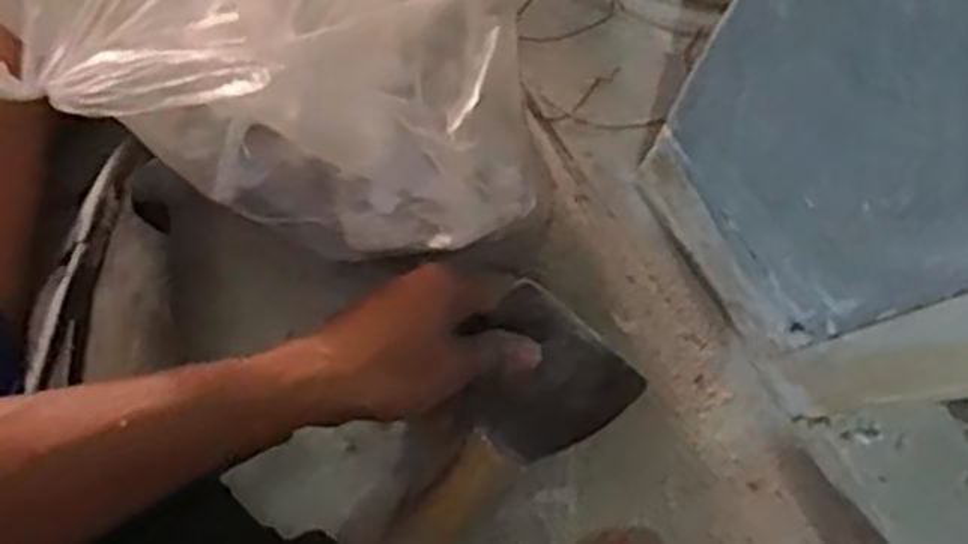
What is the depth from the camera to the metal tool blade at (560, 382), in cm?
50.6
